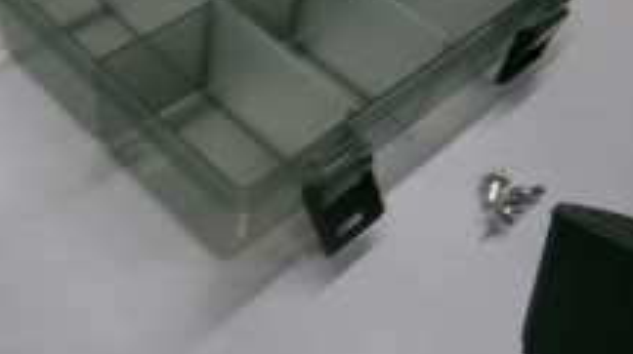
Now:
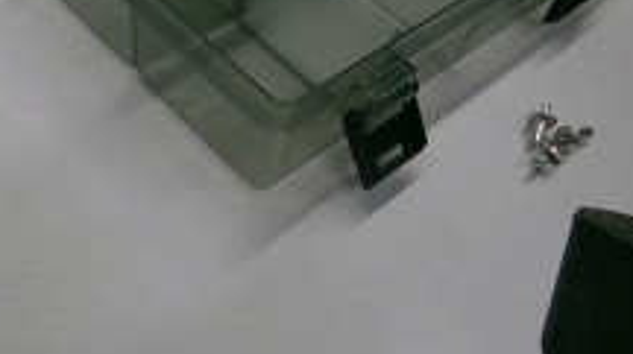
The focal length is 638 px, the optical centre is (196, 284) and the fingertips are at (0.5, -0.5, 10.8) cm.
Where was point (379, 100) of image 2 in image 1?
[336, 175]
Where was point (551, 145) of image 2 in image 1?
[505, 205]
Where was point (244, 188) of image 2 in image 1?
[211, 258]
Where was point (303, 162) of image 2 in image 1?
[268, 230]
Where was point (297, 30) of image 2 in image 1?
[258, 101]
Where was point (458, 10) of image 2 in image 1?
[408, 86]
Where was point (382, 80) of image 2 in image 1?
[338, 156]
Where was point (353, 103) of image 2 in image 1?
[310, 179]
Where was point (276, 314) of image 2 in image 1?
out of view
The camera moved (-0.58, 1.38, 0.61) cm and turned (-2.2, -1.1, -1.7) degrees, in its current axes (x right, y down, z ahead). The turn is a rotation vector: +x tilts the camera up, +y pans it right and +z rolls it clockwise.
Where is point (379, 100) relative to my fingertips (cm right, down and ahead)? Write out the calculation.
In image 1: (336, 175)
Lens distortion: small
Corrected for the turn = (336, 175) rotated by (2.2, 1.1, 1.7) degrees = (354, 154)
Parallax in y = 154 - 100 = 54 px
Pixels from centre = 154 - 284 = -130 px
Depth = (focal length * move down - pixels from centre * move ahead) / parallax = (638 * 1.38 - (-130) * 0.61) / 54 = (880.44 - (-79.3)) / 54 = 959.74 / 54 = 17.8 cm
Right of the camera = (x - centre x) * depth / focal length = (379 - 196) * 17.8 / 638 = 5.1 cm
Down from the camera = (y - centre y) * depth / focal length = (100 - 284) * 17.8 / 638 = -5.1 cm
From the fingertips = (right, down, depth) - fingertips = (5.1, -5.1, 17.8) - (0.5, -0.5, 10.8) = (4.6, -4.6, 7.0) cm
Is that point where the fingertips would close? no
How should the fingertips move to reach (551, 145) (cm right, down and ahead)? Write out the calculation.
In image 1: (505, 205)
Lens distortion: small
Corrected for the turn = (505, 205) rotated by (2.2, 1.1, 1.7) degrees = (525, 189)
Parallax in y = 189 - 145 = 44 px
Pixels from centre = 189 - 284 = -95 px
Depth = (focal length * move down - pixels from centre * move ahead) / parallax = (638 * 1.38 - (-95) * 0.61) / 44 = (880.44 - (-57.95)) / 44 = 938.39 / 44 = 21.3 cm
Right of the camera ~ 12.0 cm
Down from the camera ~ -4.7 cm
From the fingertips = (right, down, depth) - fingertips = (12.0, -4.7, 21.3) - (0.5, -0.5, 10.8) = (11.5, -4.2, 10.5) cm
Is that point where the fingertips would close? no
